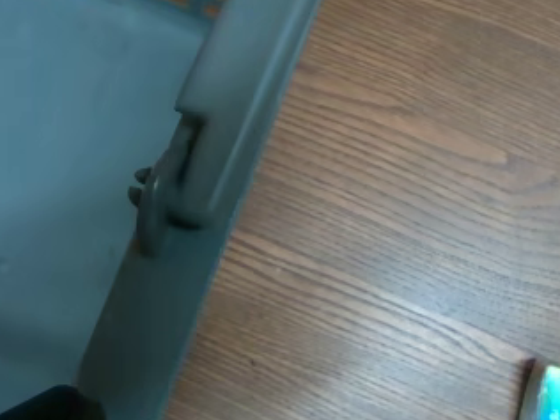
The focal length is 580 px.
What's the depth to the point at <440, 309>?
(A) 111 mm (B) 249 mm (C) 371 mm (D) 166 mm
C
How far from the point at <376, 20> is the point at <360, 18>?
11 mm
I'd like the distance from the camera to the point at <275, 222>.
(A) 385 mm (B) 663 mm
A
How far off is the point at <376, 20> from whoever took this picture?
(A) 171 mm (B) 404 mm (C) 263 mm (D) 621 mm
B
